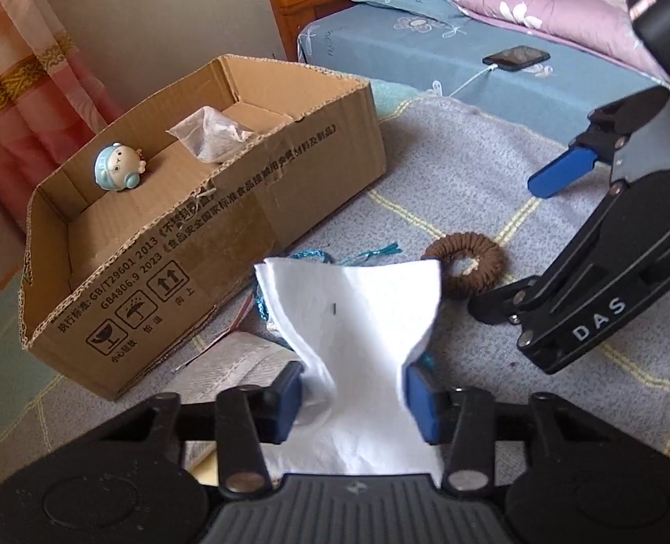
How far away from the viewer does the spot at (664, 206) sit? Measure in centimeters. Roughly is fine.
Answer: approx. 9cm
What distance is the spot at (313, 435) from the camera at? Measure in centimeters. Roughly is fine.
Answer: approx. 13cm
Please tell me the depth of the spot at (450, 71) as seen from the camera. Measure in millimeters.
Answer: approx. 659mm
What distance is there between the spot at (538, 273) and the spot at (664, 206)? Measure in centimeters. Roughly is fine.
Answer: approx. 11cm
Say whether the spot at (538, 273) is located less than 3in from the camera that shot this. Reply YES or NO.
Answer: NO
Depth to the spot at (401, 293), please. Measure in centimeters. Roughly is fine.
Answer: approx. 16cm
